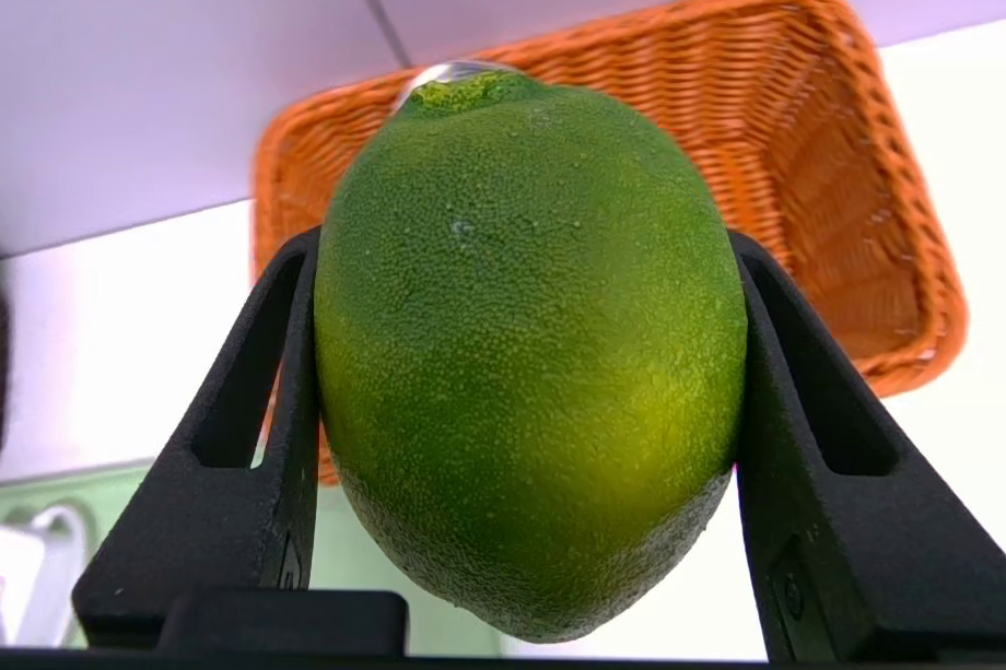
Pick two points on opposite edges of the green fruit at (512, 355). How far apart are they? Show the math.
Actual size ~ 5.8 cm
Opposite edges: (316, 343), (743, 371)
Apparent size = sqrt((743 - 316)**2 + (371 - 343)**2) = 428 px
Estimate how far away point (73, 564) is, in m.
0.410
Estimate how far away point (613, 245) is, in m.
0.086
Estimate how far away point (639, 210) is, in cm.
8.9
